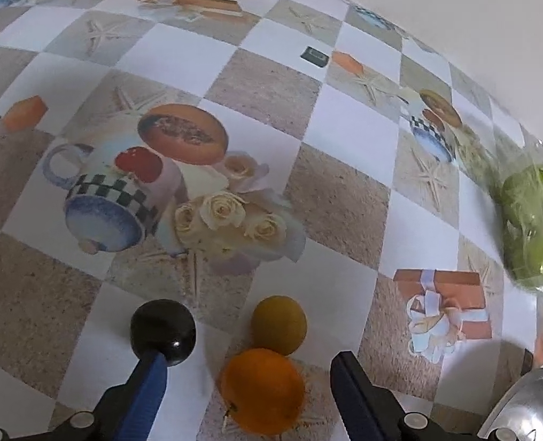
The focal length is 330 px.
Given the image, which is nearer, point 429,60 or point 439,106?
point 439,106

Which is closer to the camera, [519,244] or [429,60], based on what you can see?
[519,244]

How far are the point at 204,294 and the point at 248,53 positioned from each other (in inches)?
6.77

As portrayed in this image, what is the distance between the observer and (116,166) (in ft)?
0.512

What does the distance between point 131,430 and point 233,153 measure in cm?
14.5

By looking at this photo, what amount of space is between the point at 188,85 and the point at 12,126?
11.3 cm

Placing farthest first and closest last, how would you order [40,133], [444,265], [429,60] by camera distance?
[429,60]
[444,265]
[40,133]

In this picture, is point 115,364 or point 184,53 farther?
point 184,53

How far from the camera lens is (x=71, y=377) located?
0.113 m

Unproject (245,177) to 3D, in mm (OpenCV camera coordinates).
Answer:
(-14, -23, 176)

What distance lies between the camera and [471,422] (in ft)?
0.533

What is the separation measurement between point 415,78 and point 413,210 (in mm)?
158

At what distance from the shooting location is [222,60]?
207 mm

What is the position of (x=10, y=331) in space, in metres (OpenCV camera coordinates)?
(-0.121, 0.047, 0.110)

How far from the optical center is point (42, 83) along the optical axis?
6.38 inches

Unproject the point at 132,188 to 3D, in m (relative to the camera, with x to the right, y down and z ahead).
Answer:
(-0.069, -0.017, 0.154)

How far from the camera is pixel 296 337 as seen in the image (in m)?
0.136

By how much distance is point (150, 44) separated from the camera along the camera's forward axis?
0.647 ft

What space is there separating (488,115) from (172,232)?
1.192 ft

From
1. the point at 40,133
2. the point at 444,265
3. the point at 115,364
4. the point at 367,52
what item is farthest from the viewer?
the point at 367,52

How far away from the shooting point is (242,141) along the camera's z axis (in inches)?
7.27

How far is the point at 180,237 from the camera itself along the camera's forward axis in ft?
0.500

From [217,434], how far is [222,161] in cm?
13.8
